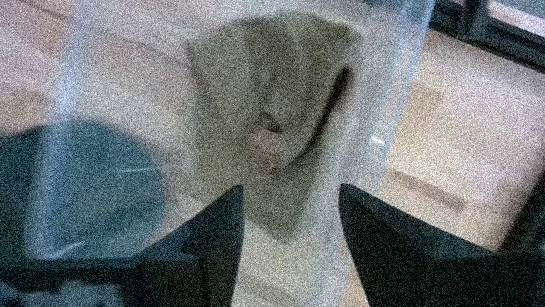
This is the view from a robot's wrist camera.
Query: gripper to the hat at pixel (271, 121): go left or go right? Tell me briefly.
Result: Easy: left.
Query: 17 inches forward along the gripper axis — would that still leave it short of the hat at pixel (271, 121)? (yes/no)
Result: No.
